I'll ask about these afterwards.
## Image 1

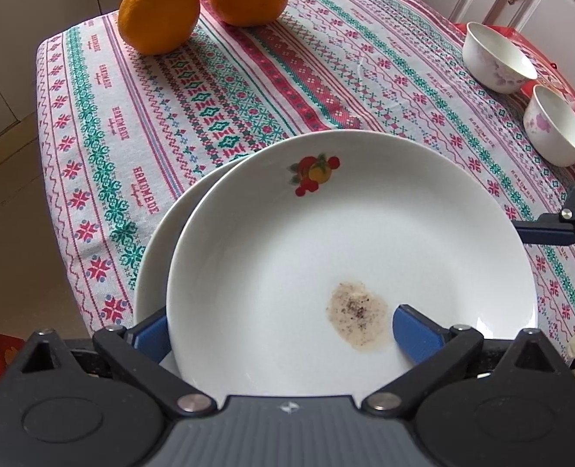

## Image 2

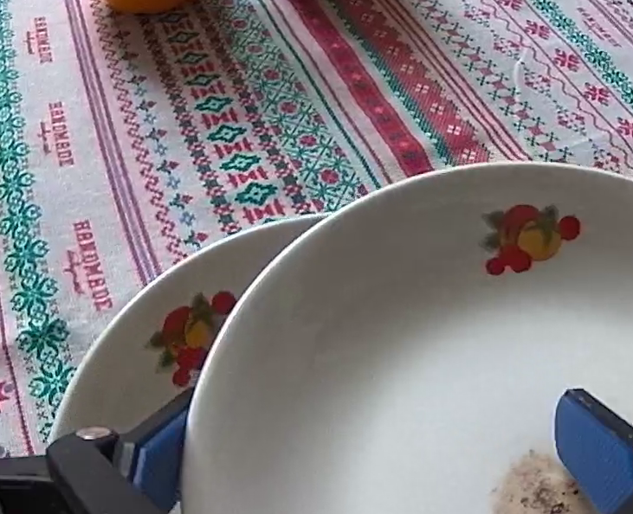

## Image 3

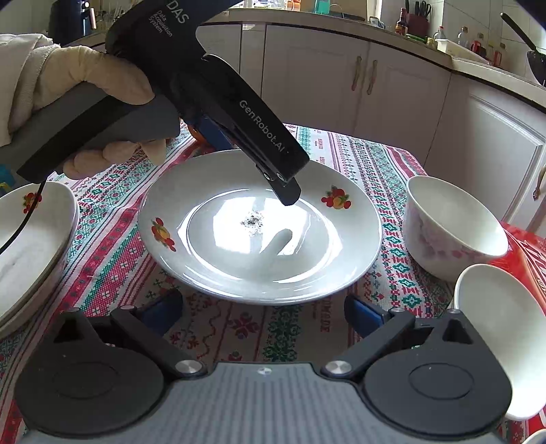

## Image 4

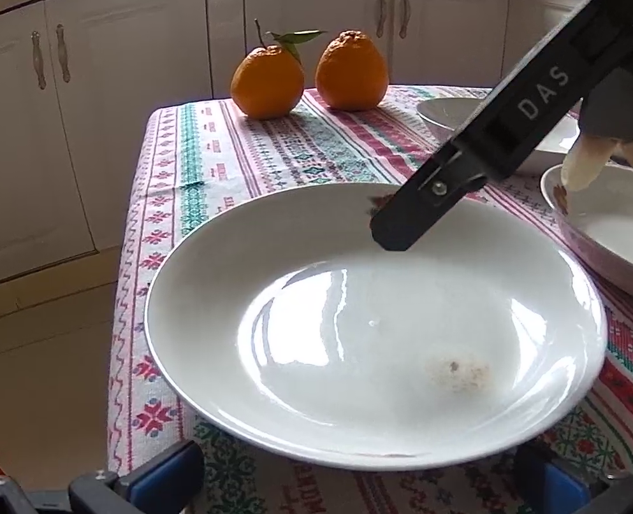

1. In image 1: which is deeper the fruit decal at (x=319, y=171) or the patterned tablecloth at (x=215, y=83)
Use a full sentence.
Seen from the camera, of the fruit decal at (x=319, y=171) and the patterned tablecloth at (x=215, y=83) the further one is the patterned tablecloth.
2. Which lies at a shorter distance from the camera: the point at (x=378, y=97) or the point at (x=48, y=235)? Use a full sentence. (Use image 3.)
Of the point at (x=378, y=97) and the point at (x=48, y=235), nearest the camera position is the point at (x=48, y=235).
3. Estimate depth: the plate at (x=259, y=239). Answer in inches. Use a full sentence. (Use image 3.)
From the lens, the plate at (x=259, y=239) is about 7.9 inches away.
